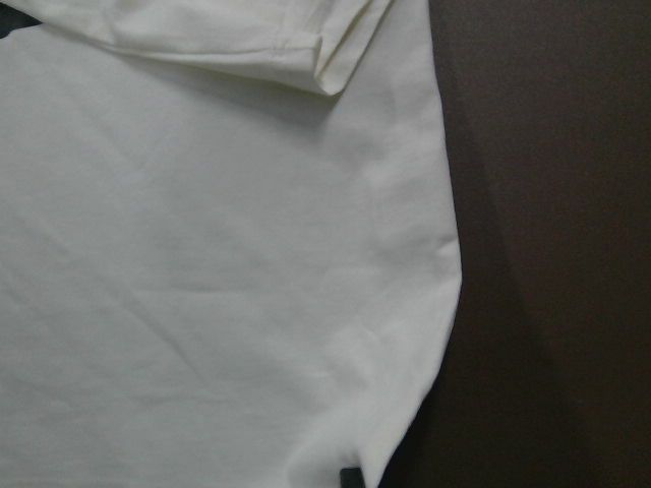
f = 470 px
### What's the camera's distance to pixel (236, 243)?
8.5 inches

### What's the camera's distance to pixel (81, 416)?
8.9 inches

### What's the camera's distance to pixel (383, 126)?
8.0 inches

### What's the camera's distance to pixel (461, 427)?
7.6 inches

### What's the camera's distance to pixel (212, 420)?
8.4 inches

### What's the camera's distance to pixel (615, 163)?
7.3 inches

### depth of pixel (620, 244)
7.2 inches

